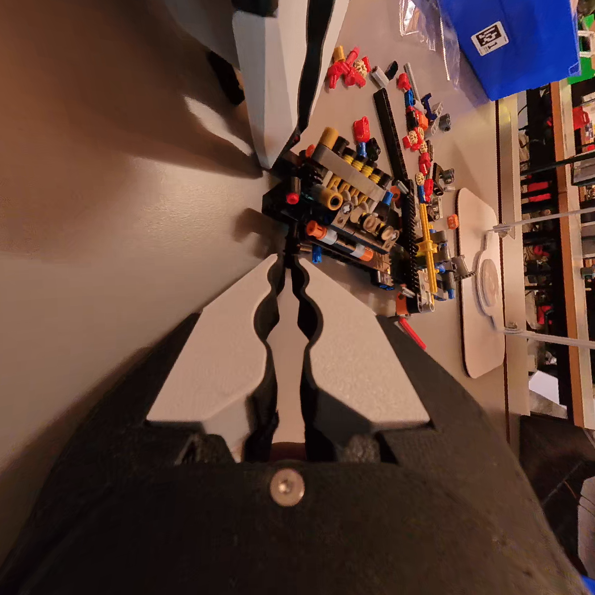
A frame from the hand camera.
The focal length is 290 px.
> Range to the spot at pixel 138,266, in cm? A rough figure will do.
11
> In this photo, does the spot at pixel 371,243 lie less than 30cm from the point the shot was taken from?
yes
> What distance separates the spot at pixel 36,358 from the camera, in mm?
87
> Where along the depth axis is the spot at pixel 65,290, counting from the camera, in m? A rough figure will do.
0.09
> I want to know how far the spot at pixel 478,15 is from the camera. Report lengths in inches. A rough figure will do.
13
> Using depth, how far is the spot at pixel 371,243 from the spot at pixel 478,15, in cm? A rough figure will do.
38
